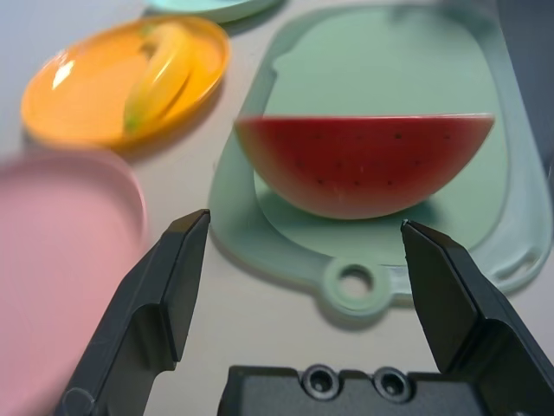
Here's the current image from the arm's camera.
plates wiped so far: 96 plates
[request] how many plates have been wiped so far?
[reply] 96 plates have been wiped so far.
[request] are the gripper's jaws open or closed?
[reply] open
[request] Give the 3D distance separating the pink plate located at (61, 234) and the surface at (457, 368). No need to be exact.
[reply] 26 centimetres
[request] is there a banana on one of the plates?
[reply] yes, there's a banana on the orange plate.
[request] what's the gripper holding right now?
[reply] nothing
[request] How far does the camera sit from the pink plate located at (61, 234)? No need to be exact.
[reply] 24 centimetres
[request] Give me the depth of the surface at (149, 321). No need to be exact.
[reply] 8 centimetres
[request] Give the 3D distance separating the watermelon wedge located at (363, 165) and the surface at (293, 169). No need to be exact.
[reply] 4 centimetres
